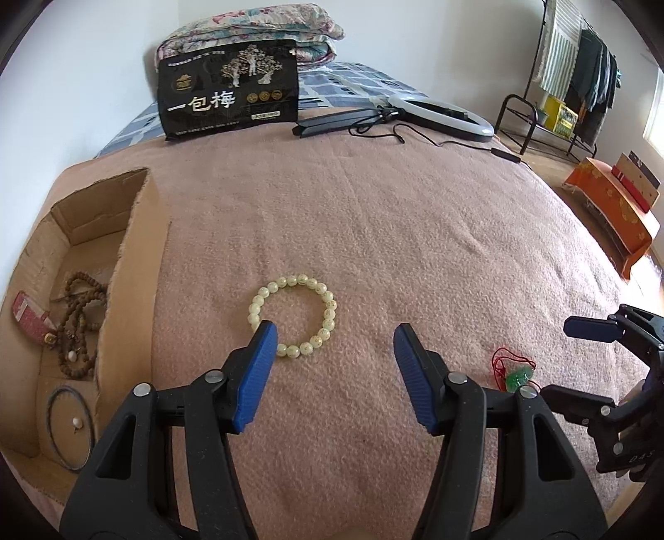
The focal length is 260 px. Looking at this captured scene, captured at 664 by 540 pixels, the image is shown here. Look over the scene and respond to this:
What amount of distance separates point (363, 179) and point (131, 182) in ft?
0.798

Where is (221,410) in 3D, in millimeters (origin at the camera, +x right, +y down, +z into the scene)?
(-34, 45, 63)

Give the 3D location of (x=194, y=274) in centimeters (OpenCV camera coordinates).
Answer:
(-11.0, 1.0, 18.1)

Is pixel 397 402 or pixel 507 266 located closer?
pixel 397 402

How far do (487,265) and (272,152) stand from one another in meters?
0.285

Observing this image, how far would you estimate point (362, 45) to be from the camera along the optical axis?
109.4 cm

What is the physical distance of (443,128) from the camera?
39.8 cm

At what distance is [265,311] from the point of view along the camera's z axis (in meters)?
0.166

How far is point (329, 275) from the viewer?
0.621 ft

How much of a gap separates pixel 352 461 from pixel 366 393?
1.70 inches

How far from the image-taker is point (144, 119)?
20.81 inches

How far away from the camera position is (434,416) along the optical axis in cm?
6.2

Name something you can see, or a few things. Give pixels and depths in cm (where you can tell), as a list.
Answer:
- black snack bag (230, 94): 31.9 cm
- pale bead bracelet (327, 310)
- orange box (613, 212)
- cardboard box (133, 266): 12.7 cm

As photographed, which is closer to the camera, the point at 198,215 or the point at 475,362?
the point at 475,362

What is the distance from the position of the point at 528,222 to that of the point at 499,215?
0.050 meters

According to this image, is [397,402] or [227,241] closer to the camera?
[397,402]

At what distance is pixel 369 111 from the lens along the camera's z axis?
37.7cm

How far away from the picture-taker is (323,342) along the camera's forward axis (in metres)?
0.155
